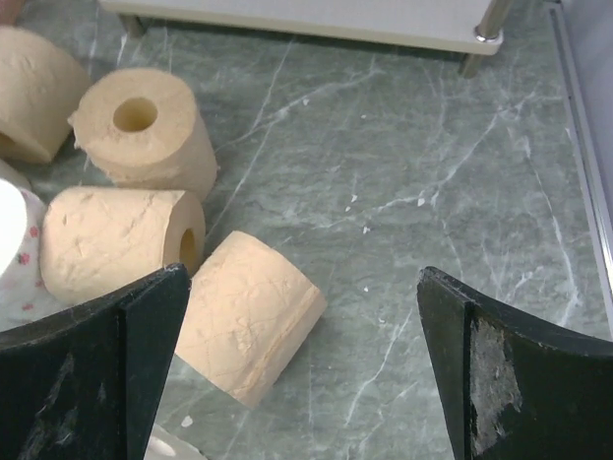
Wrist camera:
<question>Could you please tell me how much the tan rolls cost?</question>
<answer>I can't tell from the photo.</answer>
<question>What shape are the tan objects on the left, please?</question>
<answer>Cylindrical</answer>
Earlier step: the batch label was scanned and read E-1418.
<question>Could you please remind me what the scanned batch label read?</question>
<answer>E-1418</answer>
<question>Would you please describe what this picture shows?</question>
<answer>Several tan paper rolls lie on a dark green-grey, marble-patterned surface, with black gripper fingers at the lower edges and part of a pale raised platform at the top.</answer>
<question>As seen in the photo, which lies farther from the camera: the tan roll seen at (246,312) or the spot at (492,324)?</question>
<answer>tan roll seen at (246,312)</answer>
